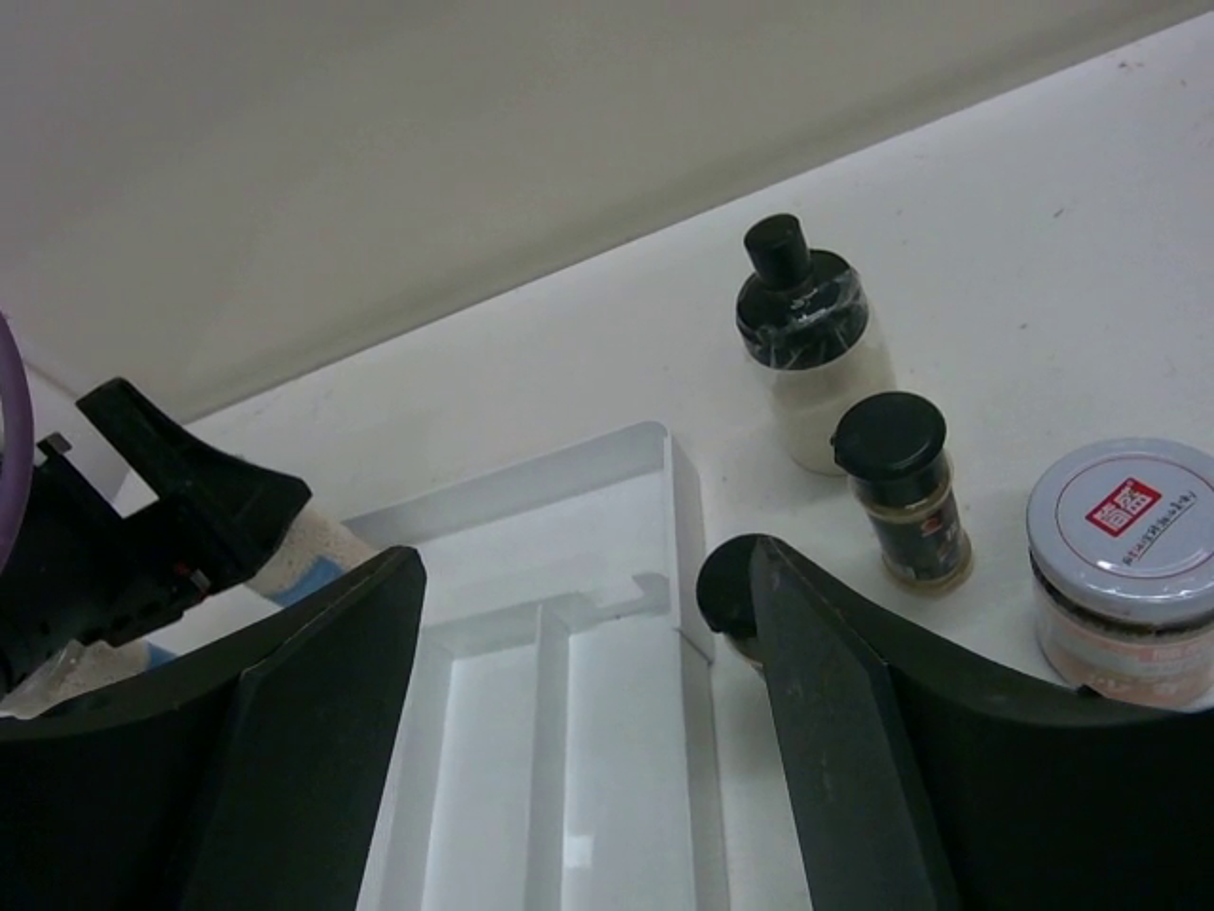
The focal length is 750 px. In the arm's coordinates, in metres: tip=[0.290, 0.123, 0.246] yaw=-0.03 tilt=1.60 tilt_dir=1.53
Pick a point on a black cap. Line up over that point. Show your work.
Black cap: at (727, 591)
Where the gripper would land: (860, 838)
Gap right in the picture ~ -0.009 m
Gap up in the picture ~ 0.060 m
Picture right, in the arm's axes = (cos(yaw), sin(yaw)) = (cos(-0.03), sin(-0.03)) = (1.000, -0.030)
Picture up, in the arm's axes = (-sin(yaw), cos(yaw)) = (0.030, 1.000)
Move = gap right * picture right + gap up * picture up = -0.009 * (1.000, -0.030) + 0.060 * (0.030, 1.000) = (-0.007, 0.060) m
New position = tip + move = (0.290, 0.123) + (-0.007, 0.060) = (0.283, 0.183) m
Length of the move = sqrt((-0.007)**2 + 0.060**2) = 0.060 m
Lined up before moving (within 0.02 m)? 0.060 >= 0.02, so no
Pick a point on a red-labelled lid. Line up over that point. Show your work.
Red-labelled lid: at (1122, 570)
Where the gripper would land: (860, 838)
Gap right in the picture ~ 0.111 m
Gap up in the picture ~ 0.038 m
Picture right, in the arm's axes = (cos(yaw), sin(yaw)) = (cos(-0.03), sin(-0.03)) = (1.000, -0.030)
Picture up, in the arm's axes = (-sin(yaw), cos(yaw)) = (0.030, 1.000)
Move = gap right * picture right + gap up * picture up = 0.111 * (1.000, -0.030) + 0.038 * (0.030, 1.000) = (0.112, 0.035) m
New position = tip + move = (0.290, 0.123) + (0.112, 0.035) = (0.402, 0.158) m
Length of the move = sqrt(0.112**2 + 0.035**2) = 0.117 m
Lined up before moving (within 0.02 m)? 0.117 >= 0.02, so no
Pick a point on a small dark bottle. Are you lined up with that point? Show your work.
Small dark bottle: at (907, 490)
Where the gripper would land: (860, 838)
Gap right in the picture ~ 0.060 m
Gap up in the picture ~ 0.091 m
Picture right, in the arm's axes = (cos(yaw), sin(yaw)) = (cos(-0.03), sin(-0.03)) = (1.000, -0.030)
Picture up, in the arm's axes = (-sin(yaw), cos(yaw)) = (0.030, 1.000)
Move = gap right * picture right + gap up * picture up = 0.060 * (1.000, -0.030) + 0.091 * (0.030, 1.000) = (0.063, 0.089) m
New position = tip + move = (0.290, 0.123) + (0.063, 0.089) = (0.353, 0.212) m
Length of the move = sqrt(0.063**2 + 0.089**2) = 0.109 m
Lined up (within 0.02 m)? 0.109 >= 0.02, so no
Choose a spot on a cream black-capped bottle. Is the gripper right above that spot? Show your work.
Cream black-capped bottle: at (807, 371)
Where the gripper would land: (860, 838)
Gap right in the picture ~ 0.037 m, ignoring height (the point only appears left of the landing spot because of the viewpoint)
Gap up in the picture ~ 0.171 m
Picture right, in the arm's axes = (cos(yaw), sin(yaw)) = (cos(-0.03), sin(-0.03)) = (1.000, -0.030)
Picture up, in the arm's axes = (-sin(yaw), cos(yaw)) = (0.030, 1.000)
Move = gap right * picture right + gap up * picture up = 0.037 * (1.000, -0.030) + 0.171 * (0.030, 1.000) = (0.042, 0.170) m
New position = tip + move = (0.290, 0.123) + (0.042, 0.170) = (0.332, 0.293) m
Length of the move = sqrt(0.042**2 + 0.170**2) = 0.175 m
Lined up (within 0.02 m)? 0.175 >= 0.02, so no
